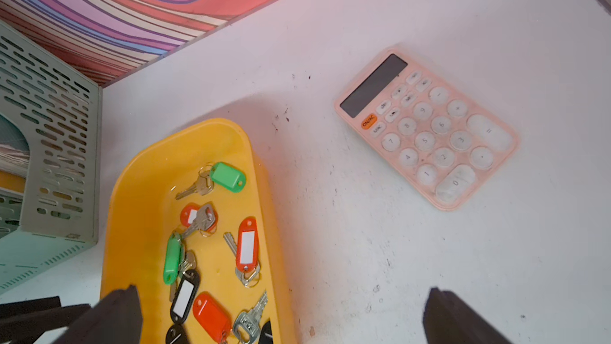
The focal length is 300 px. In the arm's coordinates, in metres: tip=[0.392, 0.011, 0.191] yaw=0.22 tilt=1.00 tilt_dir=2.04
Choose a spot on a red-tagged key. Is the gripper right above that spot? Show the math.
Red-tagged key: pixel (213, 318)
Where the gripper would land: (367, 312)
Offset right in the picture ~ -0.146 m
Offset up in the picture ~ -0.006 m
Picture right, in the arm's axes = (cos(yaw), sin(yaw)) = (cos(0.22), sin(0.22)) = (0.976, 0.218)
Picture up, in the arm's axes = (-sin(yaw), cos(yaw)) = (-0.218, 0.976)
Move = offset right * picture right + offset up * picture up = -0.146 * (0.976, 0.218) + (-0.006) * (-0.218, 0.976) = (-0.141, -0.038) m
Target = tip + move = (0.392, 0.011) + (-0.141, -0.038) = (0.251, -0.027) m
Length of the move = sqrt((-0.141)**2 + (-0.038)**2) = 0.146 m
Lined up (within 0.02 m)? 0.146 >= 0.02, so no
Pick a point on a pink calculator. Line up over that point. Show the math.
Pink calculator: pixel (443, 140)
Where the gripper would land: (367, 312)
Offset right in the picture ~ 0.082 m
Offset up in the picture ~ 0.125 m
Picture right, in the arm's axes = (cos(yaw), sin(yaw)) = (cos(0.22), sin(0.22)) = (0.976, 0.218)
Picture up, in the arm's axes = (-sin(yaw), cos(yaw)) = (-0.218, 0.976)
Move = offset right * picture right + offset up * picture up = 0.082 * (0.976, 0.218) + 0.125 * (-0.218, 0.976) = (0.053, 0.140) m
Target = tip + move = (0.392, 0.011) + (0.053, 0.140) = (0.445, 0.151) m
Length of the move = sqrt(0.053**2 + 0.140**2) = 0.150 m
Lined up before the move (within 0.02 m)? 0.150 >= 0.02, so no
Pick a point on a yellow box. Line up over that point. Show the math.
Yellow box: pixel (159, 172)
Where the gripper would land: (367, 312)
Offset right in the picture ~ -0.224 m
Offset up in the picture ~ 0.134 m
Picture right, in the arm's axes = (cos(yaw), sin(yaw)) = (cos(0.22), sin(0.22)) = (0.976, 0.218)
Picture up, in the arm's axes = (-sin(yaw), cos(yaw)) = (-0.218, 0.976)
Move = offset right * picture right + offset up * picture up = -0.224 * (0.976, 0.218) + 0.134 * (-0.218, 0.976) = (-0.248, 0.082) m
Target = tip + move = (0.392, 0.011) + (-0.248, 0.082) = (0.144, 0.093) m
Length of the move = sqrt((-0.248)**2 + 0.082**2) = 0.261 m
Lined up before the move (within 0.02 m)? 0.261 >= 0.02, so no
